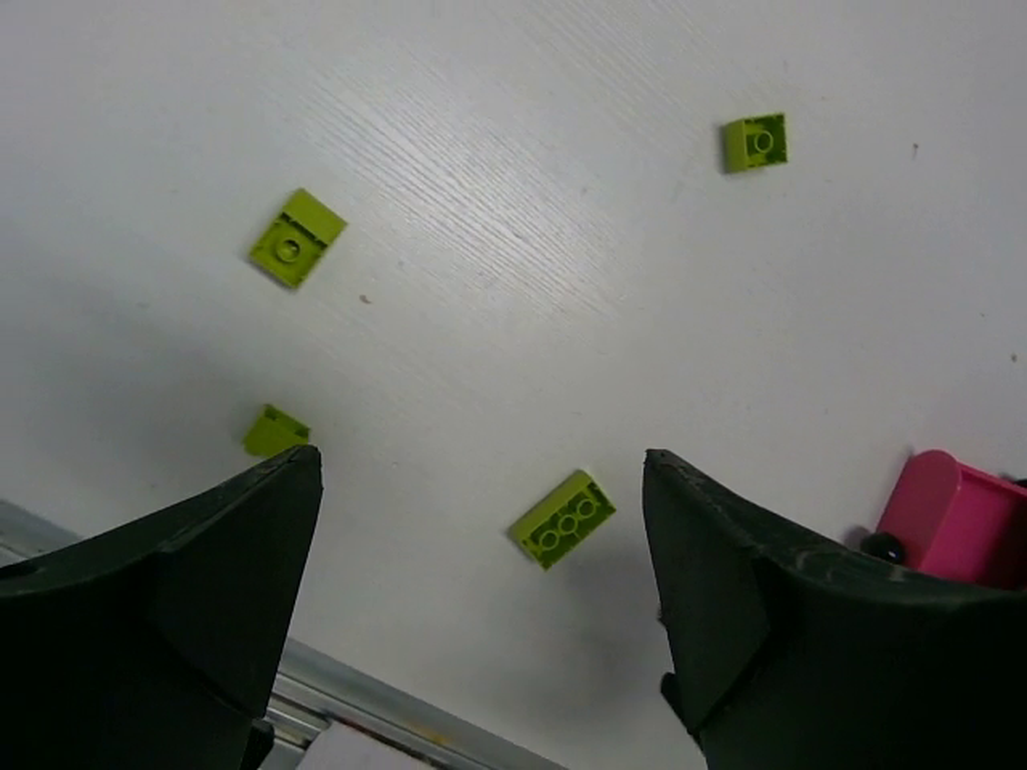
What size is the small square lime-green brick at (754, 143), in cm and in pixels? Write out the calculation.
Physical size ~ 3.9 cm
Endpoints: (724, 147), (785, 139)
Size in pixels = sqrt((785 - 724)**2 + (147 - 139)**2) = 62 px
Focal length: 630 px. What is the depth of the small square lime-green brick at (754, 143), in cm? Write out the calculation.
Depth = focal length * physical size / size in pixels = 630 * 3.9 / 62 = 39.6 cm
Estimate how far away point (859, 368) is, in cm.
48.0
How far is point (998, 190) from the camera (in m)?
0.48
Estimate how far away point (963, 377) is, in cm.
50.9
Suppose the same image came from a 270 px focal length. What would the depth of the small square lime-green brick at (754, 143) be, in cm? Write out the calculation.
Depth = focal length * physical size / size in pixels = 270 * 3.9 / 62 = 17.0 cm
